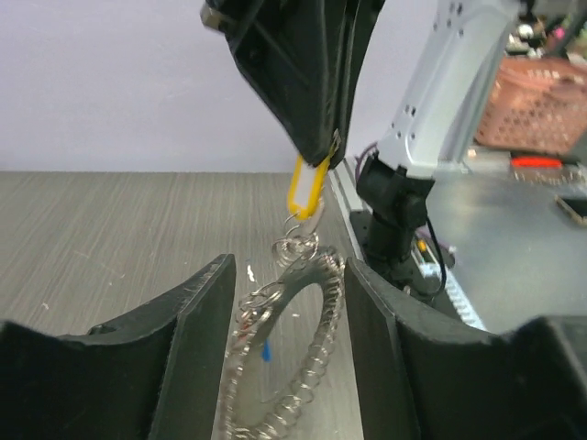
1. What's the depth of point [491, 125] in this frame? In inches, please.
Approximately 33.2 in
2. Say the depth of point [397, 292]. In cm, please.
Approximately 10.1 cm
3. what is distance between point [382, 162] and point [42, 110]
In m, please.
Approximately 0.630 m
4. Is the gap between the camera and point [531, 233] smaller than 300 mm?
Nope
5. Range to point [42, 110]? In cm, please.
Approximately 66.2 cm
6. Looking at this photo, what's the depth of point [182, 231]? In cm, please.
Approximately 55.4 cm
